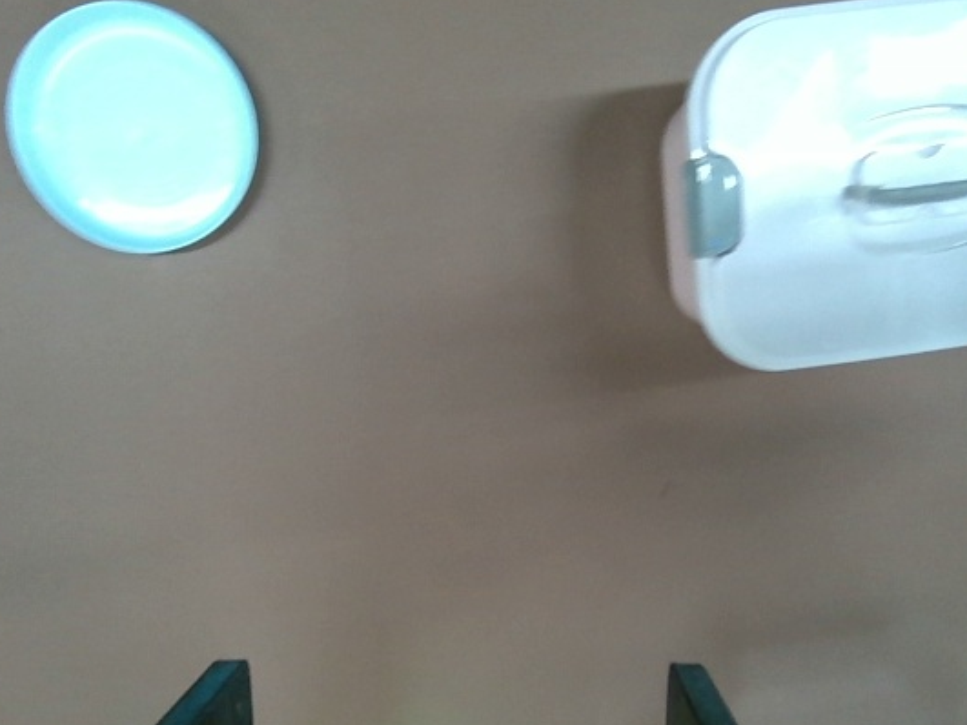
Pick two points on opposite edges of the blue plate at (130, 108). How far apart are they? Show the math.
Physical size ~ 18.6 cm
Edges: (8, 126), (255, 126)
Size in pixels = 255 - 8 = 247 px
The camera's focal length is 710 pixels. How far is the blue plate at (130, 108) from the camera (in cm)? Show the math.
Depth = focal length * physical size / size in pixels = 710 * 18.6 / 247 = 53.5 cm
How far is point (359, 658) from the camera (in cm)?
69.0
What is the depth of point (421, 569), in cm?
67.5
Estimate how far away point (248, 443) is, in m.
0.632
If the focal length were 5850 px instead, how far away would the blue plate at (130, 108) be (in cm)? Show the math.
Depth = focal length * physical size / size in pixels = 5850 * 18.6 / 247 = 440.5 cm
